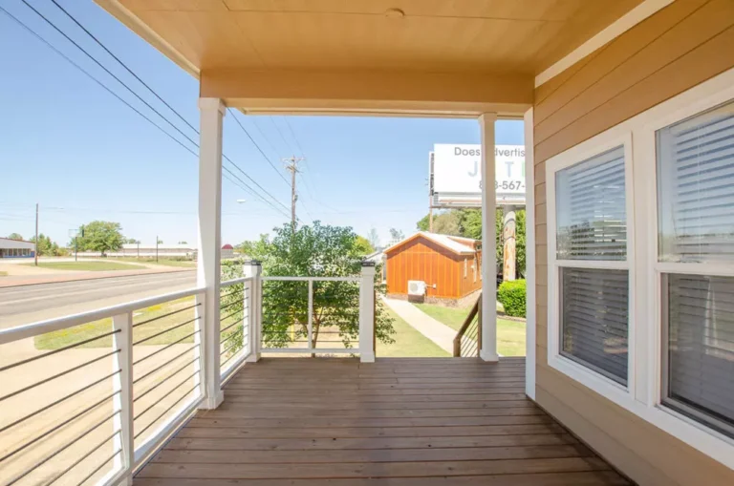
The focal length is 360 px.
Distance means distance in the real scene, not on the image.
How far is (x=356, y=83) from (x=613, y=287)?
2.21 meters

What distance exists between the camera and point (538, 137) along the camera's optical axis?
9.19 ft

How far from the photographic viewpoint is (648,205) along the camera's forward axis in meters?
1.77

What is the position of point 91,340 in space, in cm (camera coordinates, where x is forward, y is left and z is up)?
(159, 121, -43)

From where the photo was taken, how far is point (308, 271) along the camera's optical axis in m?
5.53

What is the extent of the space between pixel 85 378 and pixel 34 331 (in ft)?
26.7

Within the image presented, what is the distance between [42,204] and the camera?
1328cm

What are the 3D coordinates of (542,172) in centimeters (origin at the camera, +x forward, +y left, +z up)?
(273, -133, 54)

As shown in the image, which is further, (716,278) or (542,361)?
(542,361)

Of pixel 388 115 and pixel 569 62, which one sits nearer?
pixel 569 62

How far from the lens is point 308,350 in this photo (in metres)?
3.84

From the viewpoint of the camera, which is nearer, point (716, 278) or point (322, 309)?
point (716, 278)

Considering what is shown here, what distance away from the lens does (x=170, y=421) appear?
222cm

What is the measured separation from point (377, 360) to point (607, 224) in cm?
248

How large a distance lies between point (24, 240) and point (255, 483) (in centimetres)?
1048

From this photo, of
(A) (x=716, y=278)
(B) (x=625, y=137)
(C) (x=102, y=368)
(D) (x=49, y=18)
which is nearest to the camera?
(A) (x=716, y=278)

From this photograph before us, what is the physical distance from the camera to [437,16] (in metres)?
2.05

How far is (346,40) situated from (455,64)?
2.76 ft

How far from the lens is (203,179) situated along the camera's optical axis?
2670mm

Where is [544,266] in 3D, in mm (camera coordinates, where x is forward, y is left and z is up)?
(2730, -1342, -181)

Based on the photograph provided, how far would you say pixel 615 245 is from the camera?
6.66 feet

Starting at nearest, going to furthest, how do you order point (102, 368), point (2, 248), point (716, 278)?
point (716, 278), point (2, 248), point (102, 368)

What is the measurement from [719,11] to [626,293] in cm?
130
